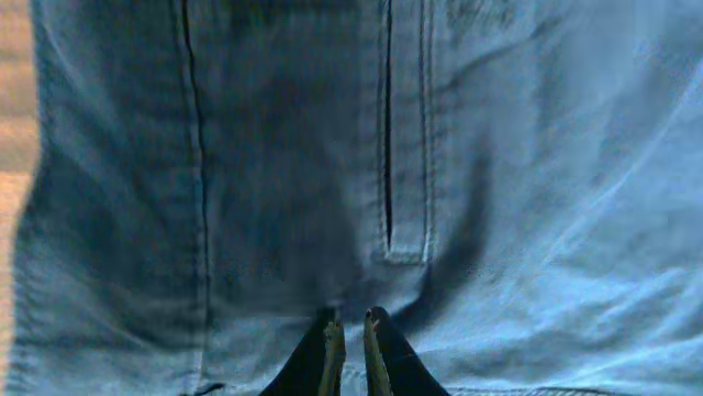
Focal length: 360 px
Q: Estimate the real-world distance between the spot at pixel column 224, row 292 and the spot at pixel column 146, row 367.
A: Roughly 3.6 cm.
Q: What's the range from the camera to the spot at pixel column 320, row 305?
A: Roughly 11.1 cm.
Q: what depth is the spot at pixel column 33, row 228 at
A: Roughly 9.8 cm.
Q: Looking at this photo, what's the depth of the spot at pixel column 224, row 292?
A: Roughly 10.8 cm.
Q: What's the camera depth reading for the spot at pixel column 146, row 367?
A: Roughly 11.1 cm.
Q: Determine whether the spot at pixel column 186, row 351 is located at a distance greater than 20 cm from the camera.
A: No.
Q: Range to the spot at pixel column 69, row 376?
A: Roughly 10.7 cm.
